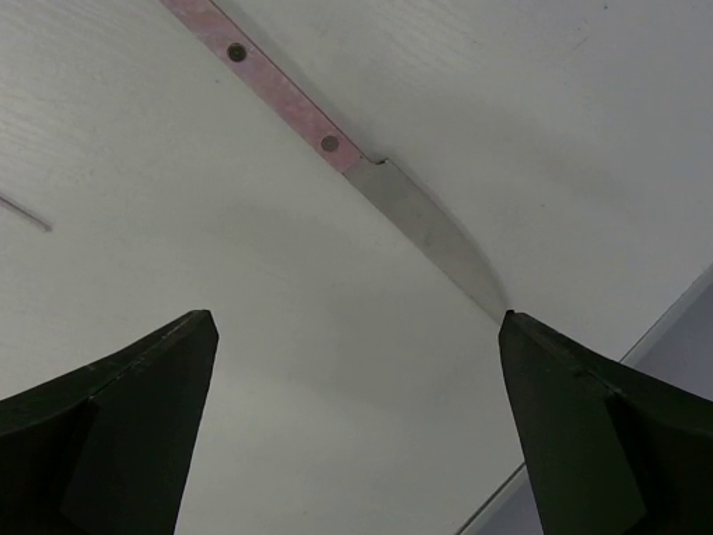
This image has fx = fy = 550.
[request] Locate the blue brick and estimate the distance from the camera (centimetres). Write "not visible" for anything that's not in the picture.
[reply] not visible
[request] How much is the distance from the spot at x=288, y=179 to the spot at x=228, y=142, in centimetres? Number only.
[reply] 2.7
